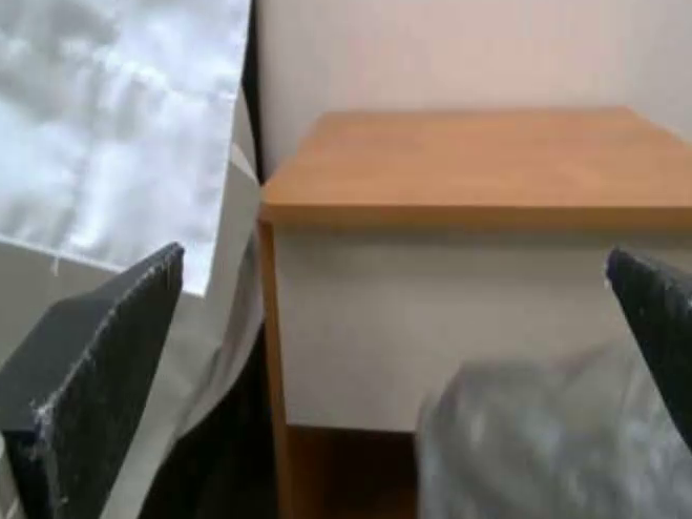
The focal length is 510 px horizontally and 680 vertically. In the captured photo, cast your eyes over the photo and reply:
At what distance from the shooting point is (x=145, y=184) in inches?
6.16

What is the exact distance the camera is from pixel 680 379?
0.321ft

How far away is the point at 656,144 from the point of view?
0.486 metres

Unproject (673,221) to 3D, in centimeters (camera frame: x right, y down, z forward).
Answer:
(22.6, -2.0, 35.0)

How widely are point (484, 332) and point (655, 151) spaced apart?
217 mm

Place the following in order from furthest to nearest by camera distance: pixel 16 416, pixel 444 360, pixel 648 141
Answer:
pixel 648 141 > pixel 444 360 > pixel 16 416

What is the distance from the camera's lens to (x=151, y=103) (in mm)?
156

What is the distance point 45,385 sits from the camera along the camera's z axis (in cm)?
7.3

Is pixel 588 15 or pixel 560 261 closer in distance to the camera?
pixel 560 261

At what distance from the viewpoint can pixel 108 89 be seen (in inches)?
6.08

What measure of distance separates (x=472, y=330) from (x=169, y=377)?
0.235 m

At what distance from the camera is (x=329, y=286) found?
419mm

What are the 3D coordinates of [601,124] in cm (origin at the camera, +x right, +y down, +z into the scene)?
(28.6, -11.4, 56.8)

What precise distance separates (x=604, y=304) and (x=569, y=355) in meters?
0.041

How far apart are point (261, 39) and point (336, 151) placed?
249 millimetres

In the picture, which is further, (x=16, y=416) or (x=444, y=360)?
(x=444, y=360)

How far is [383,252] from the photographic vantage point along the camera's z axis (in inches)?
15.82
